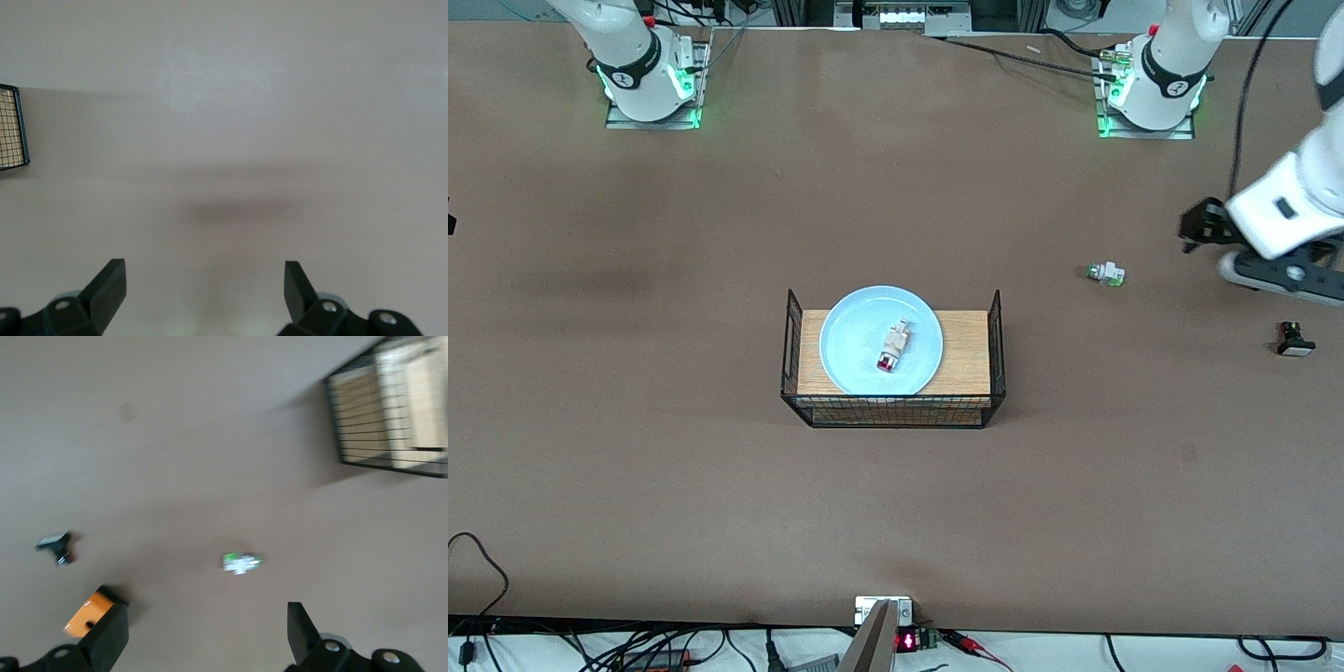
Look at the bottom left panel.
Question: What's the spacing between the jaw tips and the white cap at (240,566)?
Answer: roughly 35.1 centimetres

